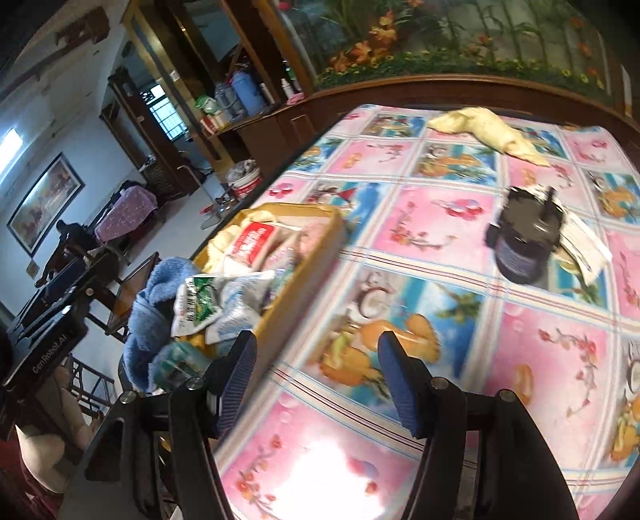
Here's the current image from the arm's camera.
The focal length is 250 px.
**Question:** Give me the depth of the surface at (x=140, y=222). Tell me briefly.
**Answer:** Roughly 287.3 cm from the viewpoint.

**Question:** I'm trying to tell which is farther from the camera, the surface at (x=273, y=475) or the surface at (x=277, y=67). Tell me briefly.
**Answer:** I think the surface at (x=277, y=67).

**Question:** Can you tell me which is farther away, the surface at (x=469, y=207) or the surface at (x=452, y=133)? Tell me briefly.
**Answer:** The more distant is the surface at (x=452, y=133).

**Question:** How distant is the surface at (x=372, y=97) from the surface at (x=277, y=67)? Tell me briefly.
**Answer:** ~69.0 cm

